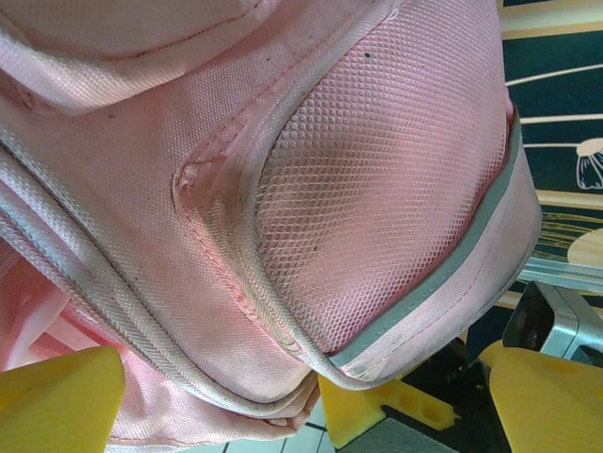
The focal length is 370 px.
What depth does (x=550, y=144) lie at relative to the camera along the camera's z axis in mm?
588

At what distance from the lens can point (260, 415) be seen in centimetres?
15.5

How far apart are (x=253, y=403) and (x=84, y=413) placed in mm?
79

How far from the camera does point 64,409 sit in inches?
2.86

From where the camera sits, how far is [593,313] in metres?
0.171

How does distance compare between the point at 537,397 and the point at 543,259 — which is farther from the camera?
the point at 543,259

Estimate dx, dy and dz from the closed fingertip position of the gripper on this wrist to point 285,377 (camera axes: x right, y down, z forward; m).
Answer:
(-0.007, 0.027, 0.060)

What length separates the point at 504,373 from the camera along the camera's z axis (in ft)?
0.291

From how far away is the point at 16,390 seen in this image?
69mm

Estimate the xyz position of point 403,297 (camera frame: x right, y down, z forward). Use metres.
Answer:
(0.039, 0.026, 0.139)

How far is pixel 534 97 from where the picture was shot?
529 mm

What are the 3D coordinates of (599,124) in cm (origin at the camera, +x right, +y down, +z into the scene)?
(42.9, -15.0, 52.8)

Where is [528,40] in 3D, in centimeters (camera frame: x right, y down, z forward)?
(28.9, -23.8, 46.7)

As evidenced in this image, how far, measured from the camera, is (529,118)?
56.2 centimetres

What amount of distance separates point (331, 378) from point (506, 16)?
508 mm

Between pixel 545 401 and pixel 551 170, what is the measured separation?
68.8 centimetres

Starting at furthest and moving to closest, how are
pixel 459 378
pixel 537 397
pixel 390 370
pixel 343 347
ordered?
pixel 459 378
pixel 390 370
pixel 343 347
pixel 537 397

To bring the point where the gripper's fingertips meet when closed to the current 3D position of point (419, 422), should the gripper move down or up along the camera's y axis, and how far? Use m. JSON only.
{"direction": "down", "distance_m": 0.049}

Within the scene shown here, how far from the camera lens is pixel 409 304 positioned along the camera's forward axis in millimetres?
139

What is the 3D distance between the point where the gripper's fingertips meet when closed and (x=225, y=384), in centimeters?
5.2

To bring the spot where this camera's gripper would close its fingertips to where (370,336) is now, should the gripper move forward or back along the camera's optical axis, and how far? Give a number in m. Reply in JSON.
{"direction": "forward", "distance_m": 0.040}

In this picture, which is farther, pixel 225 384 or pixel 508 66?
pixel 508 66

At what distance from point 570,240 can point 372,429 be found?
0.808 metres

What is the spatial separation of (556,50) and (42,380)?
0.599m

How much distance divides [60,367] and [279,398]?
10.4 centimetres

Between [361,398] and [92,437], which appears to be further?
[361,398]

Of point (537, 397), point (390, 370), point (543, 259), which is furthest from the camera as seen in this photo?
point (543, 259)
